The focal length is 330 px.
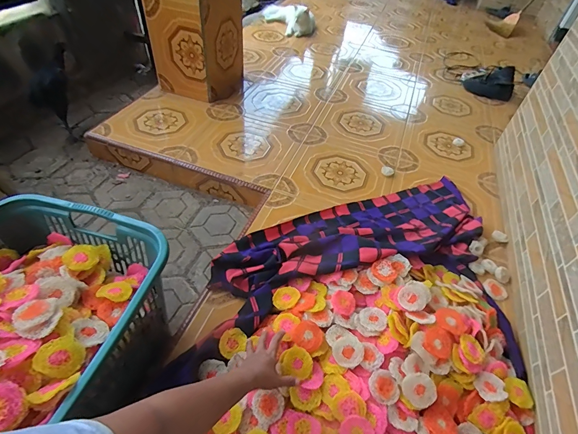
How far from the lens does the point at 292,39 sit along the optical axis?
1976 mm

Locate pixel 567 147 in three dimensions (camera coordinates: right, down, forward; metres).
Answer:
(0.742, -0.186, 0.885)

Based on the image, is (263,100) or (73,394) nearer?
(73,394)

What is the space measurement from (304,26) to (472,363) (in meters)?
1.933

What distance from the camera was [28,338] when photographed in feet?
1.742

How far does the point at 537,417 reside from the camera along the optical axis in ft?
2.216

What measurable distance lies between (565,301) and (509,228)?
1.192 feet

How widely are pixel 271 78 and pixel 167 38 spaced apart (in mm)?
529

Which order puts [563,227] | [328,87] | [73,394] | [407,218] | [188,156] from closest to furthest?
[73,394]
[563,227]
[407,218]
[188,156]
[328,87]

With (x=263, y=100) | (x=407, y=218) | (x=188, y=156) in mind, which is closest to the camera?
(x=407, y=218)

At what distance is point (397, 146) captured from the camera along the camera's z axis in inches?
52.93

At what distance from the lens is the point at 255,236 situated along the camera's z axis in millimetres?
972

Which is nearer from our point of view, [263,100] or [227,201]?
[227,201]

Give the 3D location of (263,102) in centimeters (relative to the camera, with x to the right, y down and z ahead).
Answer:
(-11.3, -51.0, 148.0)

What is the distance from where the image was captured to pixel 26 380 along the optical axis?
49.4 cm

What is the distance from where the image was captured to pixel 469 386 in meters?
0.697

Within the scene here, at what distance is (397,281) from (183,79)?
3.826ft

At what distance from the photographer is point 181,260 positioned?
1020 mm

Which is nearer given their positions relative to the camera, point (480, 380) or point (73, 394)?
point (73, 394)

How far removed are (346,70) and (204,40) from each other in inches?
32.90

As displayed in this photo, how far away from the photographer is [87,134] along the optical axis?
1.233m

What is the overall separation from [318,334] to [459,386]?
0.311 meters

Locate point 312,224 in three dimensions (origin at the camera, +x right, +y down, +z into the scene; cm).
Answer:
(7.2, 2.3, 102.8)
